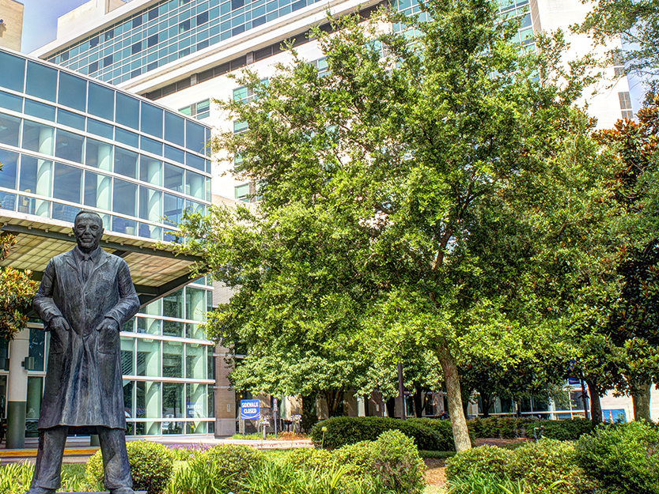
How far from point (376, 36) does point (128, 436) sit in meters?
19.8

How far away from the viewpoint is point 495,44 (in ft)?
49.3

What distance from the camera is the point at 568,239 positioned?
17320 millimetres

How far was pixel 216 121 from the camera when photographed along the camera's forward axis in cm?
5058

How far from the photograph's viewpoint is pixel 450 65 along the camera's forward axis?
1515 cm

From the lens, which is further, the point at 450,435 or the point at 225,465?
the point at 450,435

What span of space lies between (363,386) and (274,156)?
696 inches

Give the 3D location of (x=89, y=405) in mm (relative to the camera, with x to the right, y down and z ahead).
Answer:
(-2355, 1549, 6765)

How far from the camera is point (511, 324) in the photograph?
1435cm

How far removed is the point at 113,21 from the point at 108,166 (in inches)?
1723

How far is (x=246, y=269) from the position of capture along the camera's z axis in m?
16.9

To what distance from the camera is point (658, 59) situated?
15.6 meters

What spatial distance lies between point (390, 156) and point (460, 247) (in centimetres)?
249

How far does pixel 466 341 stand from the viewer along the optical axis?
13.9 meters

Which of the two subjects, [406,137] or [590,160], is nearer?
[406,137]

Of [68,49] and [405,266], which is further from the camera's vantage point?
[68,49]

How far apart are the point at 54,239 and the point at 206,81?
3917 cm

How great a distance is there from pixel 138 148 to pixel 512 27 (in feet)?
55.2

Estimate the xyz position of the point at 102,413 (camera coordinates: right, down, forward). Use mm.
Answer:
(-2237, 1628, 6801)

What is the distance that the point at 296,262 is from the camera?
1546 cm

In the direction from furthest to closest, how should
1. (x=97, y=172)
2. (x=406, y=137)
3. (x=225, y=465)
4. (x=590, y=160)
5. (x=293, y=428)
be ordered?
1. (x=293, y=428)
2. (x=97, y=172)
3. (x=590, y=160)
4. (x=406, y=137)
5. (x=225, y=465)

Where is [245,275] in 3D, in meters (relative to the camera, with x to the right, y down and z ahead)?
(-2.12, 0.68, 17.40)

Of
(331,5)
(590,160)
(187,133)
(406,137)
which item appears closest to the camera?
(406,137)
